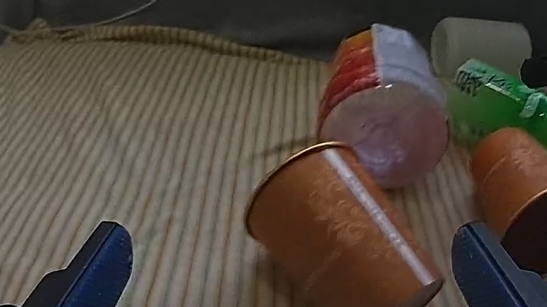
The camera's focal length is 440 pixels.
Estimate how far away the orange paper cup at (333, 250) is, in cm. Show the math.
Real size ≈ 5.6 cm
Edges: (291, 281), (391, 208)
Size in pixels = √((391 - 291)² + (281 - 208)²) = 124 px
Distance from the camera = focal length · real size / size in pixels = 440 · 5.6 / 124 = 19.9 cm
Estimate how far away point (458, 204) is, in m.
0.277
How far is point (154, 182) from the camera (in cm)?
27.3
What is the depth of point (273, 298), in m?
0.209
